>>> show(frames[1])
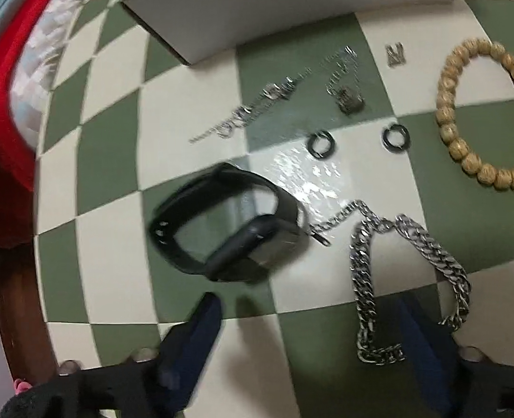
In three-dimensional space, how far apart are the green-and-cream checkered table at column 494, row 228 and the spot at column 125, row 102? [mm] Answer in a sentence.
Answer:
The green-and-cream checkered table at column 494, row 228 and the spot at column 125, row 102 are 232 mm apart.
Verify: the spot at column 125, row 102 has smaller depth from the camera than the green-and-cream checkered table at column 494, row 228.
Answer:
no
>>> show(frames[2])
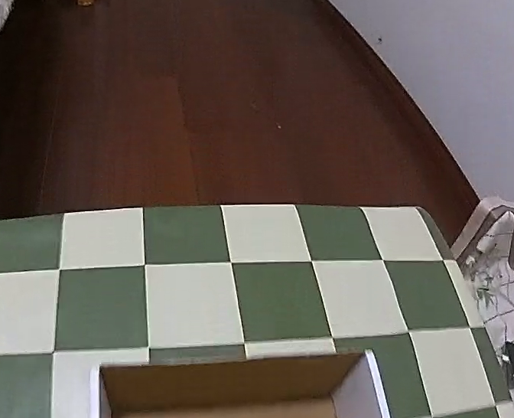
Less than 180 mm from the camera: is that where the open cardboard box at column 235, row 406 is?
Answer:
no
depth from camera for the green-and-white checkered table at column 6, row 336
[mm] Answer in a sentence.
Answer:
The camera is separated from the green-and-white checkered table at column 6, row 336 by 310 mm.
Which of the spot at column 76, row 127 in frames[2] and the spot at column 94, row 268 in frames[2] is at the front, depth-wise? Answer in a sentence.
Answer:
Between the spot at column 76, row 127 in frames[2] and the spot at column 94, row 268 in frames[2], the one that comes first in depth is the spot at column 94, row 268 in frames[2].
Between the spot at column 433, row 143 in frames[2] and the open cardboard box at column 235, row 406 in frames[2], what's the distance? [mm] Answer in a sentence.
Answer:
The spot at column 433, row 143 in frames[2] and the open cardboard box at column 235, row 406 in frames[2] sit about 1202 mm from each other.
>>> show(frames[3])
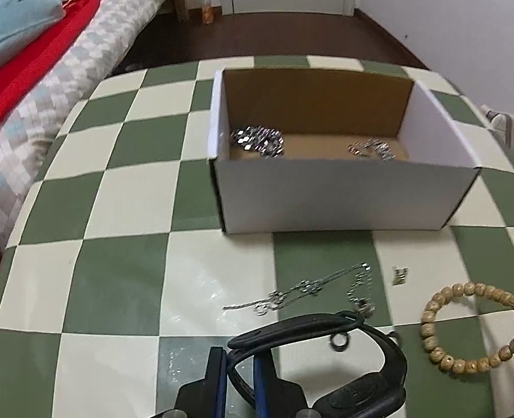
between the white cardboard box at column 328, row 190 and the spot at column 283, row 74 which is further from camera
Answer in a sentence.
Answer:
Measured from the camera, the farther of the white cardboard box at column 328, row 190 and the spot at column 283, row 74 is the spot at column 283, row 74.
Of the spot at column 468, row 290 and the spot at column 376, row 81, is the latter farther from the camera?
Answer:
yes
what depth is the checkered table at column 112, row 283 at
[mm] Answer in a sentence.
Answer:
Relative to the camera, the checkered table at column 112, row 283 sits at a depth of 195 mm.
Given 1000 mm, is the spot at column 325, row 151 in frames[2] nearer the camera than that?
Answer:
no
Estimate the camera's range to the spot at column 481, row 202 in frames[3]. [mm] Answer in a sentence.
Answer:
The spot at column 481, row 202 in frames[3] has a depth from the camera of 242 mm.
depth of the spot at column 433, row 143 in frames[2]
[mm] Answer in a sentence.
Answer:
The camera's distance to the spot at column 433, row 143 in frames[2] comes out to 1324 mm.
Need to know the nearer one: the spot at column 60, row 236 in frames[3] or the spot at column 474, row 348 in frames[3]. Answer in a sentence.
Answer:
Comparing how far the spot at column 60, row 236 in frames[3] and the spot at column 474, row 348 in frames[3] are from the camera, the nearer is the spot at column 474, row 348 in frames[3].
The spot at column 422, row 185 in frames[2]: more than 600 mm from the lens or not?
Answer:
yes
